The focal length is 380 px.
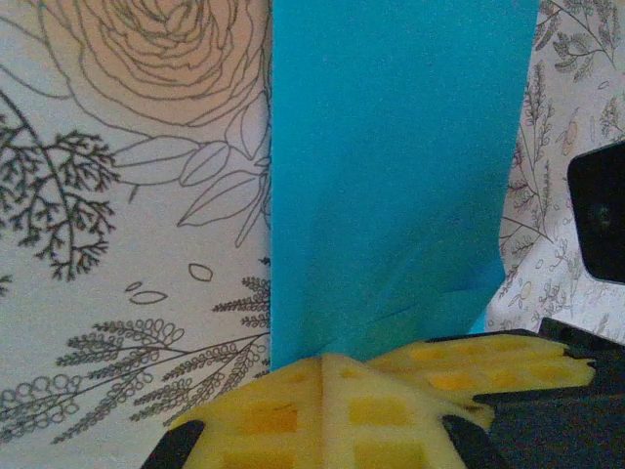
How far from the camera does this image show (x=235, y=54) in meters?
0.067

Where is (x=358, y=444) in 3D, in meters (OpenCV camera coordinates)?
(0.007, 0.032, 0.057)

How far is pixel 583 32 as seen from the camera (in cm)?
14.1

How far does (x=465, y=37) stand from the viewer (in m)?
0.099

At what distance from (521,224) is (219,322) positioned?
0.127 metres

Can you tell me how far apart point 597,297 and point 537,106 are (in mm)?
171

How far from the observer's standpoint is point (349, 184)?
0.090m

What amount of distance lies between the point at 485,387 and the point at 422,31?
85 millimetres

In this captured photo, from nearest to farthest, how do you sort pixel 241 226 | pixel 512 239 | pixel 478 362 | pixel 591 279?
pixel 241 226, pixel 478 362, pixel 512 239, pixel 591 279

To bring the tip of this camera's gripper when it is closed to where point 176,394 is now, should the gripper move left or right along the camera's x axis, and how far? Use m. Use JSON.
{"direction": "left", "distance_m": 0.030}

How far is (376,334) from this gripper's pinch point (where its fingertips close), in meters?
0.025

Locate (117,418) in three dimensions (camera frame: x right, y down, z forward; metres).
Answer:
(-0.038, 0.035, 0.071)

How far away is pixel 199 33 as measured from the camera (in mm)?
63

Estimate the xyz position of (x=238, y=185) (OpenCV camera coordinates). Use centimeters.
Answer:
(-1.5, -1.0, 7.4)

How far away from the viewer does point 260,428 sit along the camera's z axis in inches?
2.47

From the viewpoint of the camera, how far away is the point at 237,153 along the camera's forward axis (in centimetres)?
7.2

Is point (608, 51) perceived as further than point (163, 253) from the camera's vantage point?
Yes

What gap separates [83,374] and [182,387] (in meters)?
0.019

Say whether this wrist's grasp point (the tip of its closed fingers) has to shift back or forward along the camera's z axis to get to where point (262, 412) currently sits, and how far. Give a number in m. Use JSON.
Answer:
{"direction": "back", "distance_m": 0.024}

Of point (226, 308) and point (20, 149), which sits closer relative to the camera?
point (20, 149)

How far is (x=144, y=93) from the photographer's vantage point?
0.197 feet

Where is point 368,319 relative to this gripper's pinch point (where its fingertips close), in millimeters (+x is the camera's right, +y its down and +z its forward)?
(13, -11, 14)

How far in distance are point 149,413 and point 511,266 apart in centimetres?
14.0

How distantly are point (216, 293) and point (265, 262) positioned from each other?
0.48 inches

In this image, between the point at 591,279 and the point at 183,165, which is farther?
the point at 591,279

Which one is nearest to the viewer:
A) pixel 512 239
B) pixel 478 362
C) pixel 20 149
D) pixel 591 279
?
pixel 20 149

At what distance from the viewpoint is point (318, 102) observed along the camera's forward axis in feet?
0.258
